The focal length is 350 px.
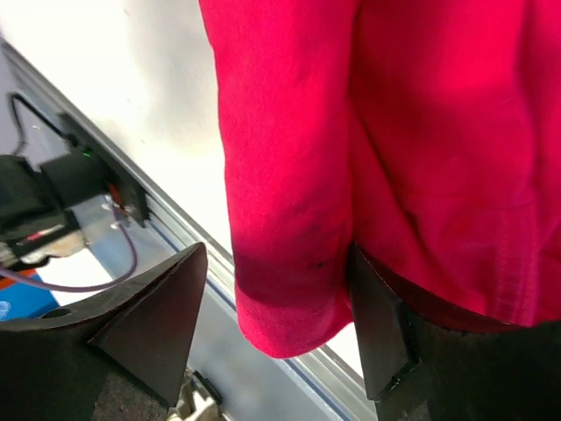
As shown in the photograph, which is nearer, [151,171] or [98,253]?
[151,171]

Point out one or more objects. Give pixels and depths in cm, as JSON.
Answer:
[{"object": "red shirt", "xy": [368, 132], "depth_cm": 13.6}]

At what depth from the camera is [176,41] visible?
0.22m

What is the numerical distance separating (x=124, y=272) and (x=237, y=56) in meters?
0.75

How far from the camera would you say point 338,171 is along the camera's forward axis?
0.389 feet

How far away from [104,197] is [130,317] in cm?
50.9

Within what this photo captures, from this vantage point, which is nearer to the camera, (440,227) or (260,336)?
(440,227)

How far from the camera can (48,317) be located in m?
0.07

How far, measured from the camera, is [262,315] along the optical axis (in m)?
0.15

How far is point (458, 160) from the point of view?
4.71 inches

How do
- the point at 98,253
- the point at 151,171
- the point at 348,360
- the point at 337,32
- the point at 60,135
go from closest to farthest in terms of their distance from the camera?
the point at 337,32, the point at 348,360, the point at 151,171, the point at 60,135, the point at 98,253

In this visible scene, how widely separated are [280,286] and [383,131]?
0.07m

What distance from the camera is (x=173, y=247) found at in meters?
0.40

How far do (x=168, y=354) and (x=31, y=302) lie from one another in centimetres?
267.6

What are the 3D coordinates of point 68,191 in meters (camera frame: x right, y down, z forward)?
(-0.257, -0.020, 0.400)

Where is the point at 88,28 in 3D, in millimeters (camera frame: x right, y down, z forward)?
(-175, -158, 298)

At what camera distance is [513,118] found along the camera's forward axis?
4.07 inches

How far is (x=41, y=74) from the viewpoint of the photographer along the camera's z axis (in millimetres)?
467
